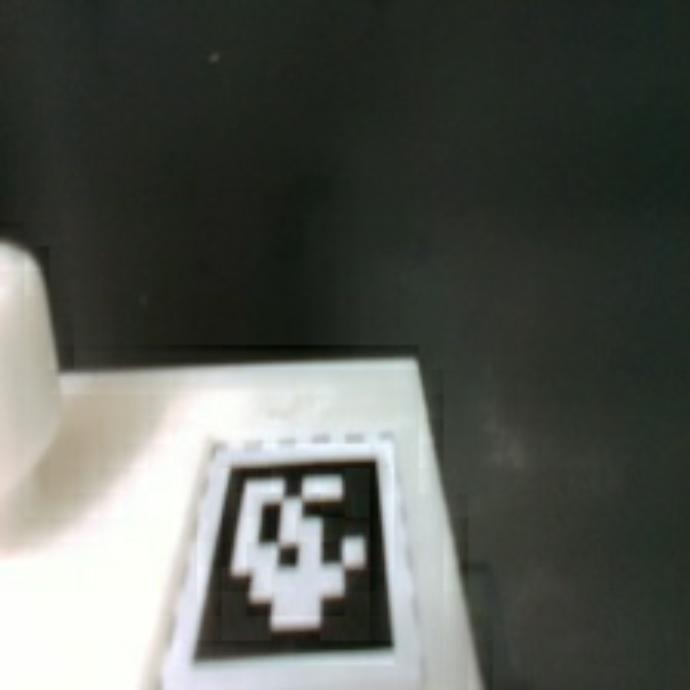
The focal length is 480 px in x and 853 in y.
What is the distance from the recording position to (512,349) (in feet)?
0.460

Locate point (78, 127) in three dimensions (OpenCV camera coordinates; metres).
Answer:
(-0.069, -0.030, 0.124)

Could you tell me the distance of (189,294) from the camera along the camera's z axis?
0.440 feet

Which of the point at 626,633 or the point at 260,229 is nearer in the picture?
the point at 260,229

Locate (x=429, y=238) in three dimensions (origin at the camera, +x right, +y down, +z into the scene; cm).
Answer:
(2.2, -1.5, 13.3)

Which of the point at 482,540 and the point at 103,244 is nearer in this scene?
the point at 103,244

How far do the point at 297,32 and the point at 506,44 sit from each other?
0.171ft

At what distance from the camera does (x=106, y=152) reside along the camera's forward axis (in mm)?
125

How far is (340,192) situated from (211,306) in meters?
0.040

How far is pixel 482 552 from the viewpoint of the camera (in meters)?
0.155

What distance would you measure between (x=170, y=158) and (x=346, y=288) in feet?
0.163

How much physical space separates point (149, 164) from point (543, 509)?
128 mm

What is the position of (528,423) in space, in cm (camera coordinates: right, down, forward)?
(5.3, 1.4, 14.6)

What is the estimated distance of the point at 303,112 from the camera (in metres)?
0.125

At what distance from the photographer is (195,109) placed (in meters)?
0.124

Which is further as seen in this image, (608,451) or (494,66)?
(608,451)

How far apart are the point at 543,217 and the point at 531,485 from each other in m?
0.048

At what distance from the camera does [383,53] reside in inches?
4.79

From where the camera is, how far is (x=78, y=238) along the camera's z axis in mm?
130

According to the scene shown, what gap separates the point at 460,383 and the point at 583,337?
0.036 meters

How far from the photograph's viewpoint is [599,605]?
0.527 feet
